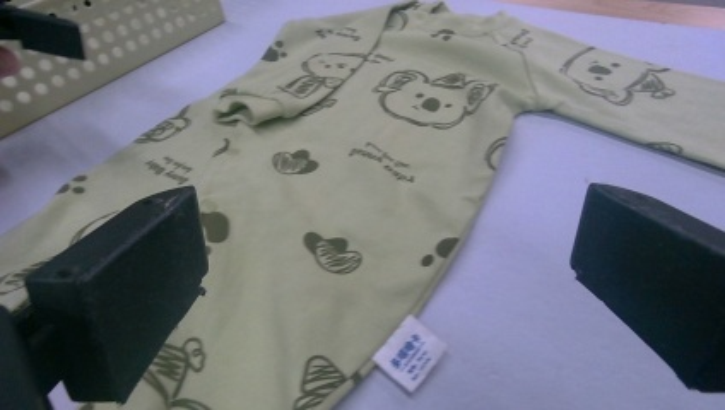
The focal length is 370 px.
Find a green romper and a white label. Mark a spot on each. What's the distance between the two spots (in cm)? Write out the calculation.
Green romper: at (342, 171), depth: about 23.7 cm
White label: at (411, 352), depth: about 15.7 cm
Offset across the image: about 9.0 cm
Depth offset = 23.7 - 15.7 = 8.0 cm
Distance = sqrt(offset across the image^2 + depth offset^2) = sqrt(9.0^2 + 8.0^2) = 12.0 cm
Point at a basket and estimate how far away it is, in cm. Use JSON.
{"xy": [120, 43], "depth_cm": 36.4}
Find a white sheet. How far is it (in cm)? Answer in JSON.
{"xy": [529, 340], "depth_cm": 15.6}
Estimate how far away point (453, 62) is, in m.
0.30
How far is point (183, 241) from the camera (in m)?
0.08
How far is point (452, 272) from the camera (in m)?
0.18
